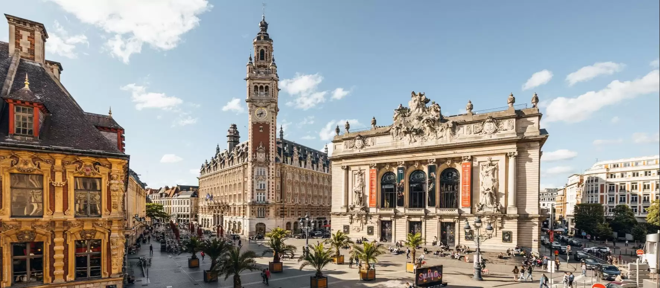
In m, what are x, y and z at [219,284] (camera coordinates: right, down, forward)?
(-9.60, 12.21, 29.28)

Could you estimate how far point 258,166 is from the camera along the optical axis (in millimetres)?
74250

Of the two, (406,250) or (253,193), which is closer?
(406,250)

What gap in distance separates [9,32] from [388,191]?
45.8 meters

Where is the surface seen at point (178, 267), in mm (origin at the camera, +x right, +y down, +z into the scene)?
(-16969, 13808, 37812)

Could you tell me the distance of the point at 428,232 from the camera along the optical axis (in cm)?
4766

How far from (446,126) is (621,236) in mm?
61196

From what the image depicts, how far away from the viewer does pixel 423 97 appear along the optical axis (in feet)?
165

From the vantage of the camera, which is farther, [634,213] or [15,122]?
[634,213]

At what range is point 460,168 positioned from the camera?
152ft

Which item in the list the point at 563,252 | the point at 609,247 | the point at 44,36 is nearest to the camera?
the point at 44,36

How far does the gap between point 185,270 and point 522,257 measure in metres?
37.3

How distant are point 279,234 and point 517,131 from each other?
105 feet

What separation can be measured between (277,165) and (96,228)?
60737 millimetres

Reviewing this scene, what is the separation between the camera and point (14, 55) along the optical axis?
1995 centimetres

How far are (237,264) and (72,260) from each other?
387 inches

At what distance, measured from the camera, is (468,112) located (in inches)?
1850

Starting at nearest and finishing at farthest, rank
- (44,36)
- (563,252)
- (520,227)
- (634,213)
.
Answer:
(44,36) → (520,227) → (563,252) → (634,213)

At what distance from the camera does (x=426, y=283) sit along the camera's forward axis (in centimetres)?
2545

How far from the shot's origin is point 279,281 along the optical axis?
30344mm

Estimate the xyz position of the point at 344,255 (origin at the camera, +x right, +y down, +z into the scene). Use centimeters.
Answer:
(197, 1486, 4488)

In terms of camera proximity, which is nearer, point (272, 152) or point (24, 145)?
point (24, 145)

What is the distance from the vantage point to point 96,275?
59.6 ft
